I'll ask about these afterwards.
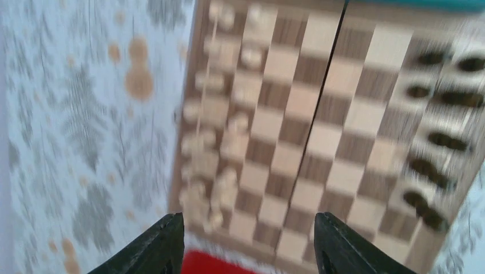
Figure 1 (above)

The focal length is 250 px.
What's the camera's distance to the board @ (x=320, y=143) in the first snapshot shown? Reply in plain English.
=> Along the camera's viewing axis, the board @ (x=320, y=143) in the first snapshot shown is 244 mm out.
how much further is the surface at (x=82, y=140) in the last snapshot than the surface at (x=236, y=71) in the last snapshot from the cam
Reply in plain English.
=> Relative to the camera, the surface at (x=82, y=140) in the last snapshot is deeper than the surface at (x=236, y=71) in the last snapshot by 116 mm.
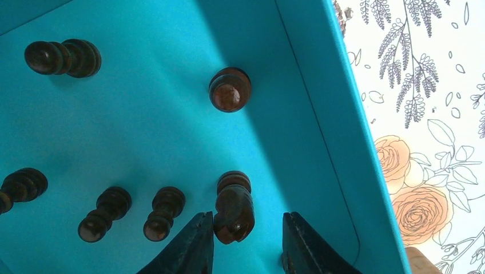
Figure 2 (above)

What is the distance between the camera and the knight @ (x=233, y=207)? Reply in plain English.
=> The knight @ (x=233, y=207) has a depth from the camera of 97 mm.
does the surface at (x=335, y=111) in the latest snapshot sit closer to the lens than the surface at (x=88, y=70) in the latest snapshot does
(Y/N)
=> Y
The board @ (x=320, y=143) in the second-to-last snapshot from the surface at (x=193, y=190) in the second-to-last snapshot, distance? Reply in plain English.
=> The distance from the board @ (x=320, y=143) in the second-to-last snapshot to the surface at (x=193, y=190) in the second-to-last snapshot is 145 mm.
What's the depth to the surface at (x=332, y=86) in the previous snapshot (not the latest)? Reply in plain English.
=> From where the picture was taken, the surface at (x=332, y=86) in the previous snapshot (not the latest) is about 232 mm away.
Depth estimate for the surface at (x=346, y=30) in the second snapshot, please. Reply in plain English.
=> The distance between the lens and the surface at (x=346, y=30) in the second snapshot is 109 mm.
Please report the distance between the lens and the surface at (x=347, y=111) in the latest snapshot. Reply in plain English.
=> The surface at (x=347, y=111) in the latest snapshot sits 66 mm from the camera.
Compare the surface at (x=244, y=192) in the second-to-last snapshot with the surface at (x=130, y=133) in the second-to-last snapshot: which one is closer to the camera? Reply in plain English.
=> The nearer to the camera, of the surface at (x=244, y=192) in the second-to-last snapshot and the surface at (x=130, y=133) in the second-to-last snapshot, is the surface at (x=244, y=192) in the second-to-last snapshot.
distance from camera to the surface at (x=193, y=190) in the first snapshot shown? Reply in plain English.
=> The surface at (x=193, y=190) in the first snapshot shown is at a depth of 274 mm.
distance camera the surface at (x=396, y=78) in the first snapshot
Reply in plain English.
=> Relative to the camera, the surface at (x=396, y=78) in the first snapshot sits at a depth of 215 mm.
